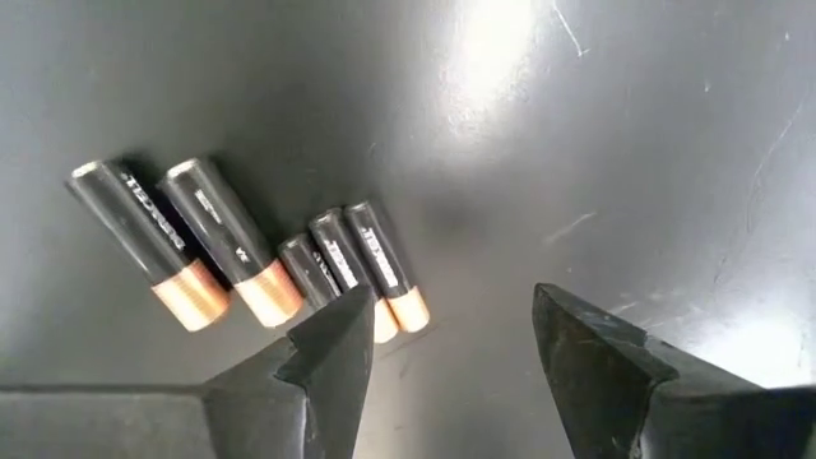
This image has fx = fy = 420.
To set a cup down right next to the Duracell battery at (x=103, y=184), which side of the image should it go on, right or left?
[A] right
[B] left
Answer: [B]
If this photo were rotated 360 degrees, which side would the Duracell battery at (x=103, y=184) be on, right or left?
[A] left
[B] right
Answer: [A]
